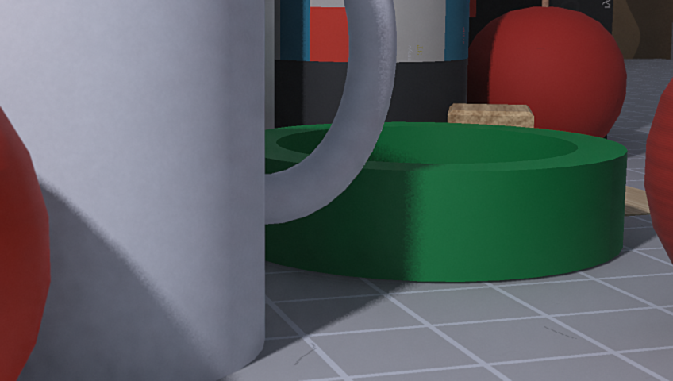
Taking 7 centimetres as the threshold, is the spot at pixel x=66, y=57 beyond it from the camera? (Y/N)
Y
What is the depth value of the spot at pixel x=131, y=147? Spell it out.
seventeen centimetres
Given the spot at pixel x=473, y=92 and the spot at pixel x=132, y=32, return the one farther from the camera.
the spot at pixel x=473, y=92
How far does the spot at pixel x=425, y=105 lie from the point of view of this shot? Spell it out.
thirty-eight centimetres
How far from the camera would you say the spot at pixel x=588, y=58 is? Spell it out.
forty-two centimetres
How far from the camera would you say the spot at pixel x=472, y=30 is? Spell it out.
fifty centimetres
